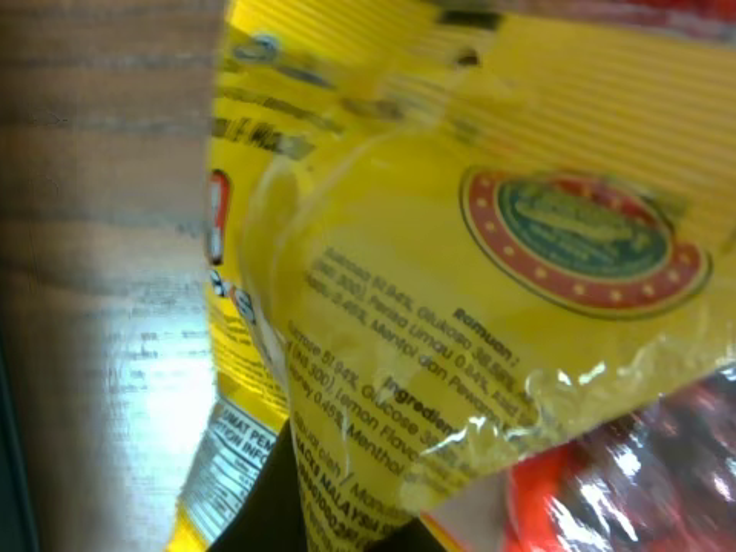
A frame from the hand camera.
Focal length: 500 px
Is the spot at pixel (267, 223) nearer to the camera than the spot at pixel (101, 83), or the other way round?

spot at pixel (267, 223)

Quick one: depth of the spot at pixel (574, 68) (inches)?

4.6

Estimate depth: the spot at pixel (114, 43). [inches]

4.6

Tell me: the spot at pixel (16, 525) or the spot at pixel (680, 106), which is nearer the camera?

spot at pixel (680, 106)

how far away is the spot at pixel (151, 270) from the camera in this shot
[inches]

5.2

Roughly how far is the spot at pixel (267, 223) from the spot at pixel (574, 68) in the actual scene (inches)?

3.1

